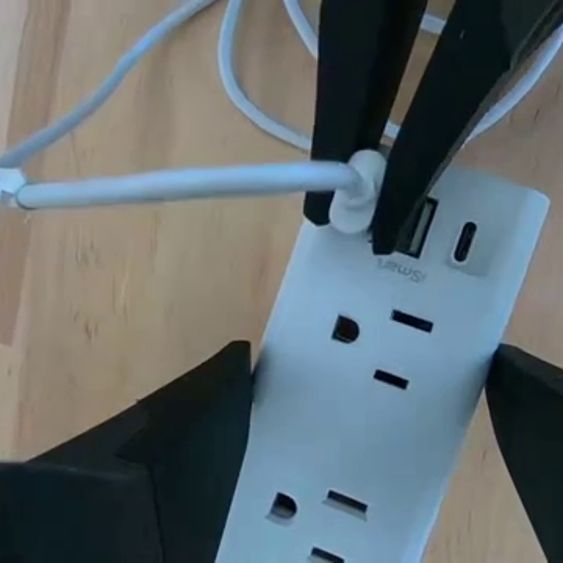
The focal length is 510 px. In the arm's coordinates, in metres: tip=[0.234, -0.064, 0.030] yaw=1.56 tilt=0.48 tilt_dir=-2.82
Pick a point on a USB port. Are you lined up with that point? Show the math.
USB port: pixel (423, 230)
Going straight down, the gripper lands at: (366, 375)
Error right in the image ~ 0.013 m
Error up in the image ~ 0.030 m
Image right, in the arm's axes = (cos(yaw), sin(yaw)) = (cos(1.56), sin(1.56)) = (0.011, 1.000)
Image up, in the arm's axes = (-sin(yaw), cos(yaw)) = (-1.000, 0.011)
Move = error right * image right + error up * image up = 0.013 * (0.011, 1.000) + 0.030 * (-1.000, 0.011) = (-0.030, 0.013) m
New position = tip + move = (0.234, -0.064) + (-0.030, 0.013) = (0.204, -0.051) m
Distance to move = sqrt((-0.030)**2 + 0.013**2) = 0.033 m
Lined up (within 0.02 m)? 0.033 >= 0.02, so no
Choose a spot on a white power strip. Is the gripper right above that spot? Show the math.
White power strip: pixel (385, 376)
Going straight down, the gripper lands at: (366, 375)
Error right in the image ~ 0.005 m
Error up in the image ~ 0.001 m
Image right, in the arm's axes = (cos(yaw), sin(yaw)) = (cos(1.56), sin(1.56)) = (0.011, 1.000)
Image up, in the arm's axes = (-sin(yaw), cos(yaw)) = (-1.000, 0.011)
Move = error right * image right + error up * image up = 0.005 * (0.011, 1.000) + 0.001 * (-1.000, 0.011) = (-0.001, 0.005) m
New position = tip + move = (0.234, -0.064) + (-0.001, 0.005) = (0.233, -0.059) m
Distance to move = sqrt((-0.001)**2 + 0.005**2) = 0.005 m
Lined up (within 0.02 m)? 0.005 < 0.02, so yes
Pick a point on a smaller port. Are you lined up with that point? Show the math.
Smaller port: pixel (463, 243)
Going straight down, the gripper lands at: (366, 375)
Error right in the image ~ 0.021 m
Error up in the image ~ 0.027 m
Image right, in the arm's axes = (cos(yaw), sin(yaw)) = (cos(1.56), sin(1.56)) = (0.011, 1.000)
Image up, in the arm's axes = (-sin(yaw), cos(yaw)) = (-1.000, 0.011)
Move = error right * image right + error up * image up = 0.021 * (0.011, 1.000) + 0.027 * (-1.000, 0.011) = (-0.027, 0.021) m
New position = tip + move = (0.234, -0.064) + (-0.027, 0.021) = (0.207, -0.043) m
Distance to move = sqrt((-0.027)**2 + 0.021**2) = 0.034 m
Lined up (within 0.02 m)? 0.034 >= 0.02, so no
